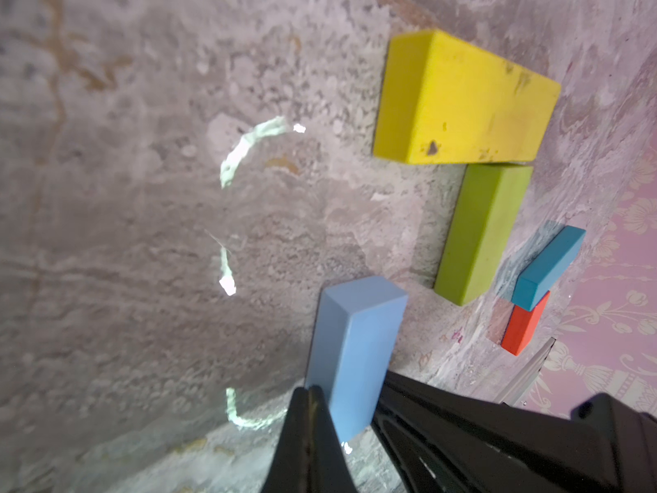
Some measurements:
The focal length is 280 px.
which nearer pixel (349,90) or pixel (389,382): pixel (349,90)
pixel (122,405)–pixel (389,382) distance (millimetres): 97
range to pixel (393,127) (millimetres): 76
depth reading for pixel (122,405) (millimetres): 62
estimated depth of pixel (513,194) (millimetres): 126
lens-to-pixel (445,147) distance (millimetres): 82
distance from camera to pixel (178,111) (millimetres): 49
